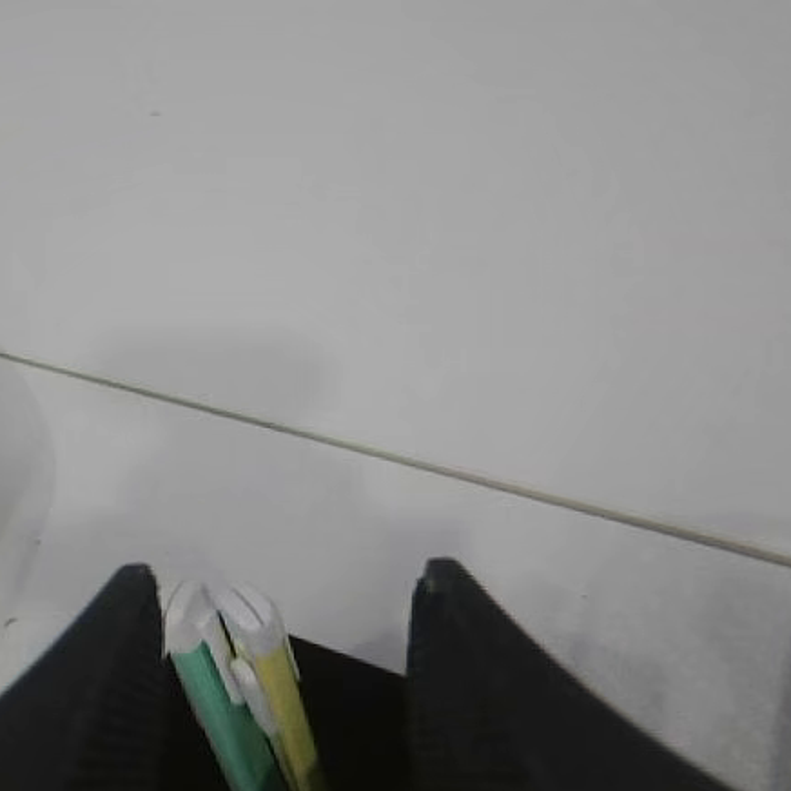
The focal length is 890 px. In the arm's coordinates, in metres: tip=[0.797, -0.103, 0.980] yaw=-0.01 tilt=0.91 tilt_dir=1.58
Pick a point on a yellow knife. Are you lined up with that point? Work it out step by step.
Yellow knife: at (289, 726)
Going straight down, the gripper lands at: (284, 708)
Offset right in the image ≈ 0.001 m
Offset up in the image ≈ -0.003 m
Image right, in the arm's axes = (cos(yaw), sin(yaw)) = (cos(-0.01), sin(-0.01)) = (1.000, -0.010)
Image up, in the arm's axes = (-sin(yaw), cos(yaw)) = (0.010, 1.000)
Move = offset right × image right + offset up × image up = 0.001 × (1.000, -0.010) + (-0.003) × (0.010, 1.000) = (0.001, -0.003) m
Goal = tip + move = (0.797, -0.103) + (0.001, -0.003) = (0.798, -0.106) m
Distance to move = √(0.001² + (-0.003)²) = 0.003 m
Lined up (within 0.02 m)? 0.003 < 0.02, so yes
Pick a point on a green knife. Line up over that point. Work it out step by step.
Green knife: at (224, 726)
Going straight down, the gripper lands at: (284, 708)
Offset right in the image ≈ -0.015 m
Offset up in the image ≈ -0.003 m
Image right, in the arm's axes = (cos(yaw), sin(yaw)) = (cos(-0.01), sin(-0.01)) = (1.000, -0.010)
Image up, in the arm's axes = (-sin(yaw), cos(yaw)) = (0.010, 1.000)
Move = offset right × image right + offset up × image up = -0.015 × (1.000, -0.010) + (-0.003) × (0.010, 1.000) = (-0.015, -0.003) m
Goal = tip + move = (0.797, -0.103) + (-0.015, -0.003) = (0.782, -0.106) m
Distance to move = √((-0.015)² + (-0.003)²) = 0.015 m
Already lined up (within 0.02 m)? 0.015 < 0.02, so yes
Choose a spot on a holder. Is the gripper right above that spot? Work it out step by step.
Holder: at (365, 742)
Going straight down, the gripper lands at: (284, 708)
Offset right in the image ≈ 0.019 m
Offset up in the image ≈ -0.007 m
Image right, in the arm's axes = (cos(yaw), sin(yaw)) = (cos(-0.01), sin(-0.01)) = (1.000, -0.010)
Image up, in the arm's axes = (-sin(yaw), cos(yaw)) = (0.010, 1.000)
Move = offset right × image right + offset up × image up = 0.019 × (1.000, -0.010) + (-0.007) × (0.010, 1.000) = (0.019, -0.007) m
Goal = tip + move = (0.797, -0.103) + (0.019, -0.007) = (0.816, -0.110) m
Distance to move = √(0.019² + (-0.007)²) = 0.02025 m
Lined up (within 0.02 m)? 0.02025 ≥ 0.02, so no
